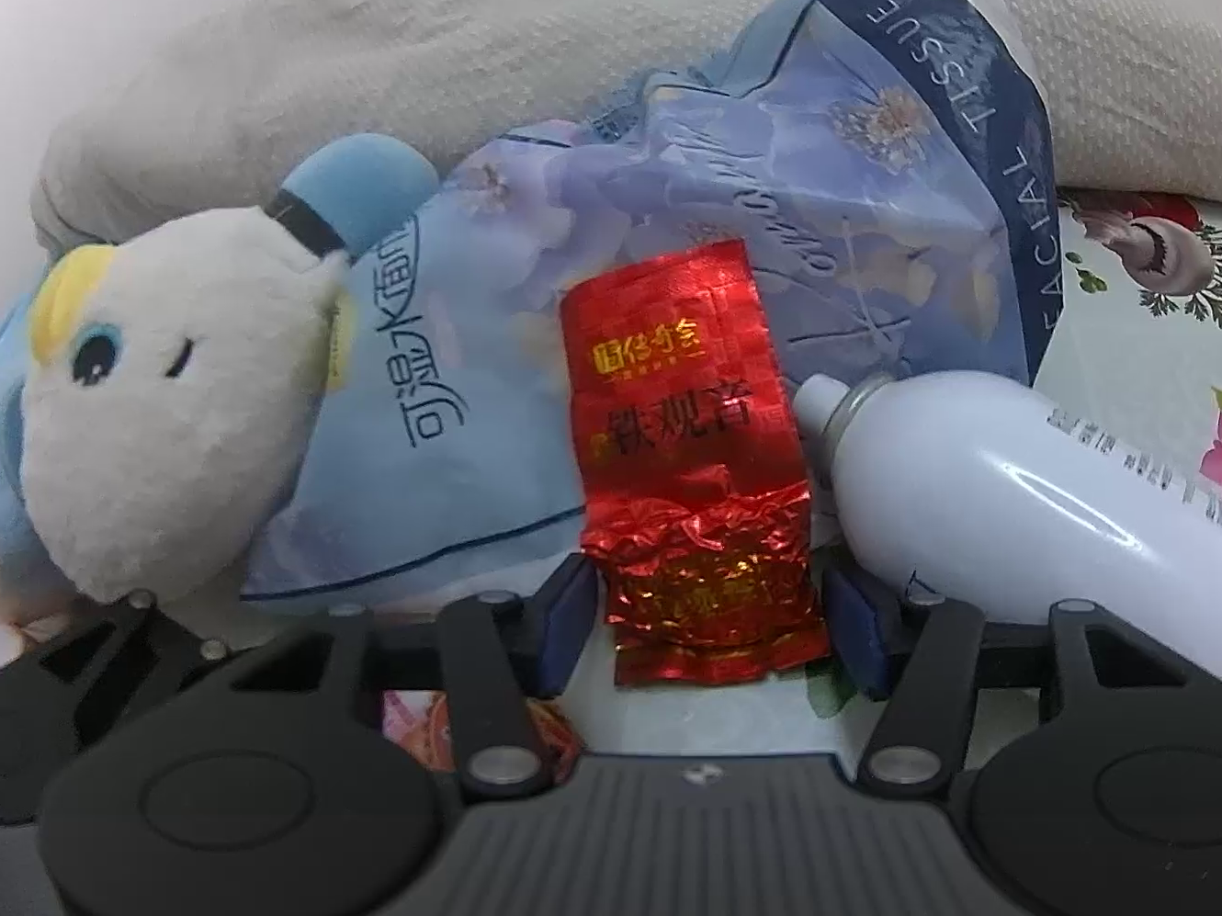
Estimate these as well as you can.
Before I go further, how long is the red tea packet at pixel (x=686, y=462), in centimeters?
Roughly 10.3cm.
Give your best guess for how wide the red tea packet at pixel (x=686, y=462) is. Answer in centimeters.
Roughly 4.9cm.
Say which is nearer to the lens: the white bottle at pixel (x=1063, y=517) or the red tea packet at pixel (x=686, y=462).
The white bottle.
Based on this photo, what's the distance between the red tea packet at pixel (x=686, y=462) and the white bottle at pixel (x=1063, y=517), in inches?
Roughly 3.1in.
